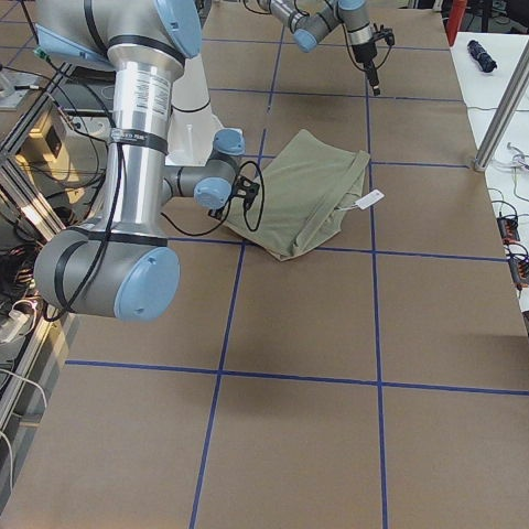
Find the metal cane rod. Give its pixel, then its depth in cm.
(521, 161), 162.2 cm
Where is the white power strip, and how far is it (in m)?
(12, 322), 1.848 m
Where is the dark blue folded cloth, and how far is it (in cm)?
(484, 60), 198.2 cm
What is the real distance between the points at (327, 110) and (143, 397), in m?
1.23
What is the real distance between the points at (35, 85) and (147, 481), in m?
1.69
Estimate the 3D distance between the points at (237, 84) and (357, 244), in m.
0.96
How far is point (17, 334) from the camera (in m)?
1.85
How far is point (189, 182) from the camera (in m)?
0.94
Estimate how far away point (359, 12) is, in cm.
123.3
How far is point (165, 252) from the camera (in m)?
0.62
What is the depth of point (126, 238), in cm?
58.9
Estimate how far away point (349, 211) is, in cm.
132.4
